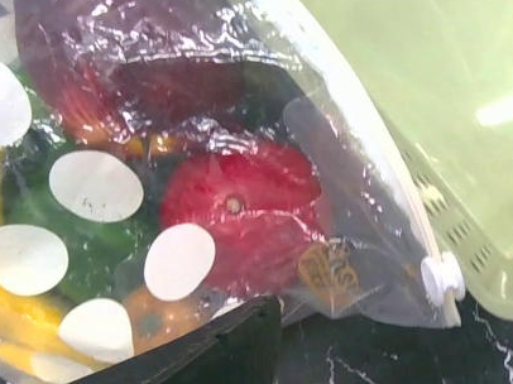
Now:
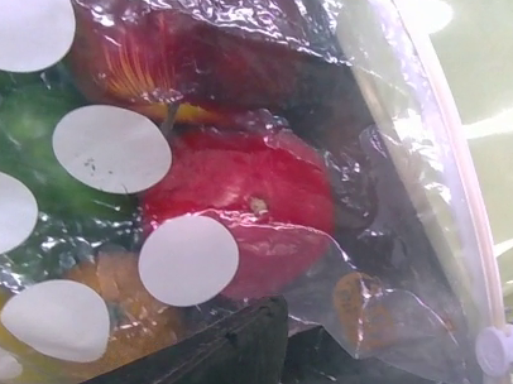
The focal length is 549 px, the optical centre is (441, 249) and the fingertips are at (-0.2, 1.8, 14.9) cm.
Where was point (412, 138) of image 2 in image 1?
[326, 106]
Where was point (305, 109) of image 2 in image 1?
[234, 109]
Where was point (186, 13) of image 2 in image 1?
[100, 60]
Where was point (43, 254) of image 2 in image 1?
[82, 281]
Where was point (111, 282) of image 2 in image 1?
[128, 291]
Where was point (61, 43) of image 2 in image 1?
[24, 114]
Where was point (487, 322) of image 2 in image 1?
[424, 255]
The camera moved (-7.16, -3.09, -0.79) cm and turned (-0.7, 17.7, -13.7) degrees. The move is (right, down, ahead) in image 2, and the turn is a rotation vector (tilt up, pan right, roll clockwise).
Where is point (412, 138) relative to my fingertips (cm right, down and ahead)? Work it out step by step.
Match in image 1: (326, 106)
Lens distortion: small
Corrected for the turn = (326, 106) rotated by (0.7, -17.7, 13.7) degrees = (176, 35)
Shift in x = 176 − 412 = -236 px
Pixels from centre = 176 − 441 = -265 px
Depth = (focal length × move right − pixels from centre × move ahead) ÷ shift = (549 × (-7.16) − (-265) × (-0.79)) ÷ (-236) = (-3930.84 − 209.35) ÷ (-236) = -4140.19 ÷ (-236) = 17.5 cm
Right of the camera = (x − centre x) × depth ÷ focal length = (412 − 441) × 17.5 ÷ 549 = -0.9 cm
Down from the camera = (y − centre y) × depth ÷ focal length = (138 − 249) × 17.5 ÷ 549 = -3.5 cm
From the fingertips = (right, down, depth) − fingertips = (-0.9, -3.5, 17.5) − (-0.2, 1.8, 14.9) = (-0.7, -5.3, 2.6) cm
If I closed now, would that point be between the fingertips? no
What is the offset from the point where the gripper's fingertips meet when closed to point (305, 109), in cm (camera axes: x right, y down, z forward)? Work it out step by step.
Match in image 1: (234, 109)
Lens distortion: small
Corrected for the turn = (234, 109) rotated by (0.7, -17.7, 13.7) degrees = (59, 0)
Shift in x = 59 − 305 = -246 px
Pixels from centre = 59 − 441 = -382 px
Depth = (focal length × move right − pixels from centre × move ahead) ÷ shift = (549 × (-7.16) − (-382) × (-0.79)) ÷ (-246) = (-3930.84 − 301.78) ÷ (-246) = -4232.62 ÷ (-246) = 17.2 cm
Right of the camera = (x − centre x) × depth ÷ focal length = (305 − 441) × 17.2 ÷ 549 = -4.3 cm
Down from the camera = (y − centre y) × depth ÷ focal length = (109 − 249) × 17.2 ÷ 549 = -4.4 cm
From the fingertips = (right, down, depth) − fingertips = (-4.3, -4.4, 17.2) − (-0.2, 1.8, 14.9) = (-4.1, -6.2, 2.3) cm
If I closed now, would that point be between the fingertips? no
